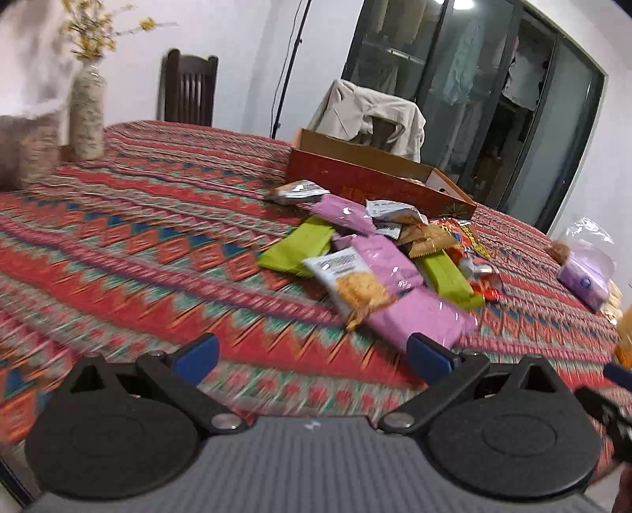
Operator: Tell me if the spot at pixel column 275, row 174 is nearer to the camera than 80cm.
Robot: yes
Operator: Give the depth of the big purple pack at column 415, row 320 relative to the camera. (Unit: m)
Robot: around 0.230m
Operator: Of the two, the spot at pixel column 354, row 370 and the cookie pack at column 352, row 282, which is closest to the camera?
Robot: the spot at pixel column 354, row 370
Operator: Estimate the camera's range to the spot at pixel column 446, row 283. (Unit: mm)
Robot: around 283mm
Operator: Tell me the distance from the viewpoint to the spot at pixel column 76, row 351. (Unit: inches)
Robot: around 5.5in
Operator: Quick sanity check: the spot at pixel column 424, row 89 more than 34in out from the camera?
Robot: yes
